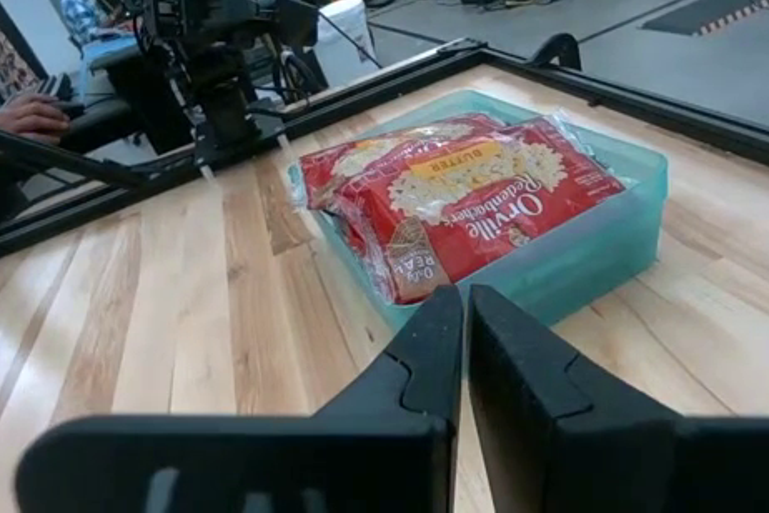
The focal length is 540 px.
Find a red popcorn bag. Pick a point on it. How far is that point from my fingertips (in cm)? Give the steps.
Where the fingertips would meet: at (468, 312), depth ≈ 10.9 cm
Red popcorn bag: at (445, 205), depth ≈ 31.9 cm
Ahead = object depth − fingertip depth = 31.9 − 10.9 = 21.0 cm
Right of the fingertips ≈ 0.7 cm
Down from the fingertips ≈ -2.6 cm
Distance = √(ahead² + right² + down²) = √(21.0² + 0.7² + (-2.6)²) = 21.2 cm
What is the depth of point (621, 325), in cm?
30.2
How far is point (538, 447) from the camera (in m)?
0.06
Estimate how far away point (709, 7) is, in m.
3.76
